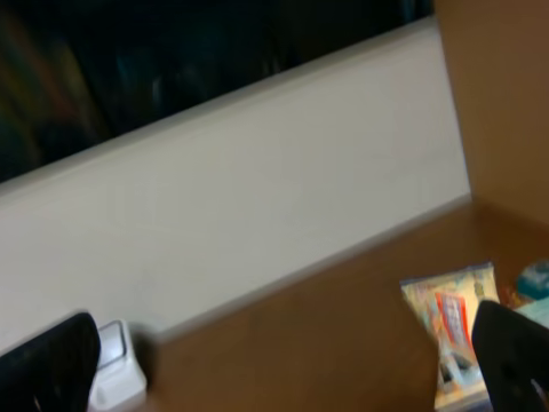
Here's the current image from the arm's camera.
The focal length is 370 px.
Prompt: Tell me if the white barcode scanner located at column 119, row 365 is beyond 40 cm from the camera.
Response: yep

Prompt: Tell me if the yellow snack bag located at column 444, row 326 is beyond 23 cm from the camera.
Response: yep

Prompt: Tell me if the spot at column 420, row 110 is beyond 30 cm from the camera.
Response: yep

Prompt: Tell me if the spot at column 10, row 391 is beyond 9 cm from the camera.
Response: nope

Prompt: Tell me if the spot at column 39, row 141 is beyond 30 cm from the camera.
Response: yep

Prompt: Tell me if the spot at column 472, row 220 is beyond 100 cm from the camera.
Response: nope

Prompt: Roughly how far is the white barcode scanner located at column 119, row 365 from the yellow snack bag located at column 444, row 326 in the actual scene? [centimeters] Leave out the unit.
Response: 48.7

